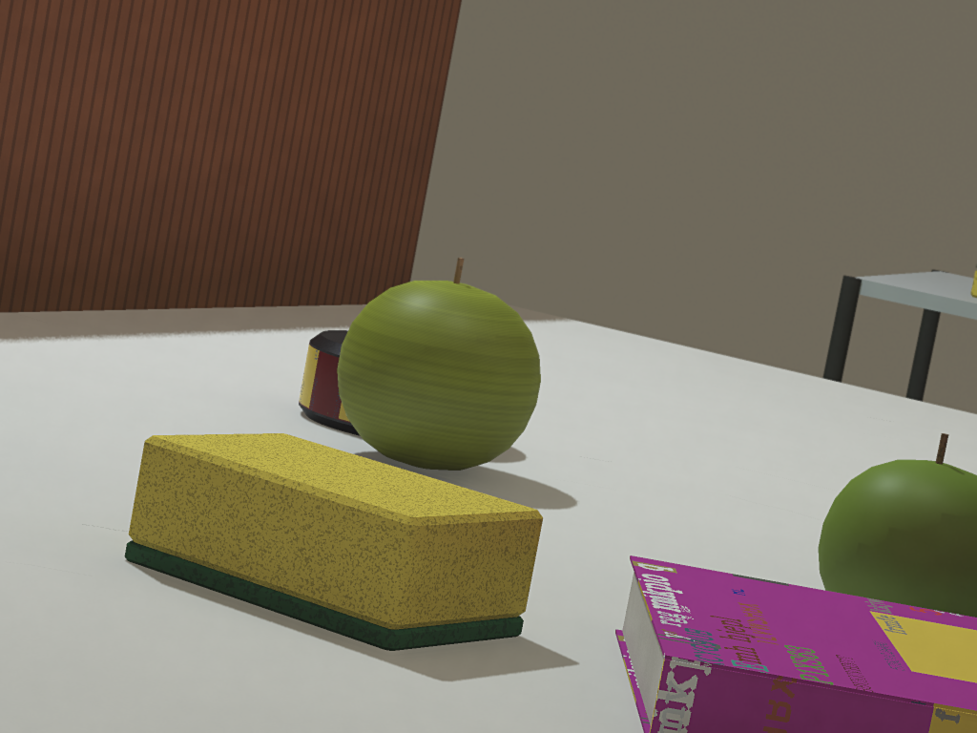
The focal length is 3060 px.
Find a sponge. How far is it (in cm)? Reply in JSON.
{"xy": [334, 538], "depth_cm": 88.2}
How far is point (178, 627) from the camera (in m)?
0.852
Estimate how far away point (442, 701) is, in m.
0.824
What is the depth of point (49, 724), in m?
0.725
